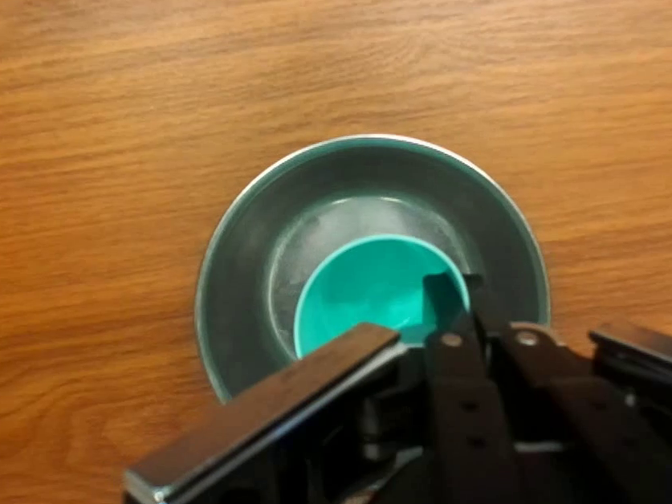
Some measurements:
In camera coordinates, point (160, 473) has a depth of 8.5 centimetres.
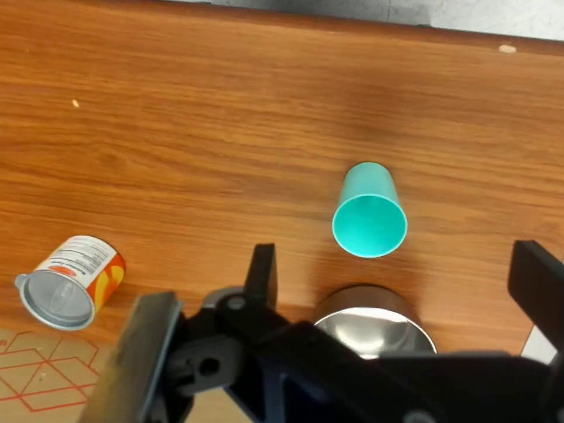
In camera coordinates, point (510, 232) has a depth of 33.4 centimetres.
